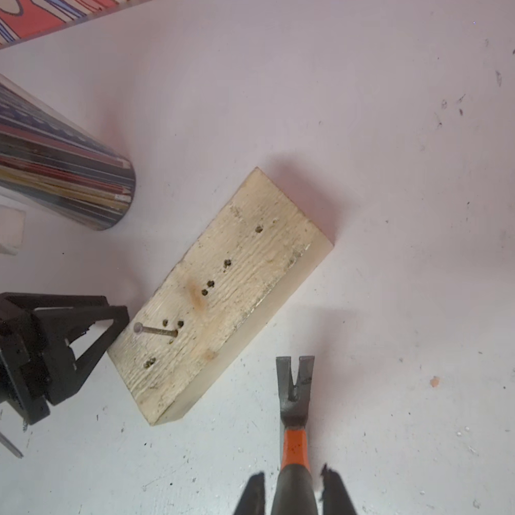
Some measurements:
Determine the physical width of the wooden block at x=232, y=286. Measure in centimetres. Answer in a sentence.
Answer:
The true width of the wooden block at x=232, y=286 is 8.8 cm.
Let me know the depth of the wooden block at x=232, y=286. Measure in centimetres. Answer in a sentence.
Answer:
Seen from the camera, the wooden block at x=232, y=286 lies at a depth of 27.4 cm.
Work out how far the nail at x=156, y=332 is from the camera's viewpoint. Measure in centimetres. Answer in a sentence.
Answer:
In camera coordinates, the nail at x=156, y=332 has a depth of 29.3 cm.
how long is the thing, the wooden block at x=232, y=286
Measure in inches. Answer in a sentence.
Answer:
Tip to tip, the wooden block at x=232, y=286 measures about 7.9 in.
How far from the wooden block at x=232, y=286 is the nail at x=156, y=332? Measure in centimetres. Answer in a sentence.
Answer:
Going straight from the nail at x=156, y=332 to the wooden block at x=232, y=286 covers 7.9 cm.
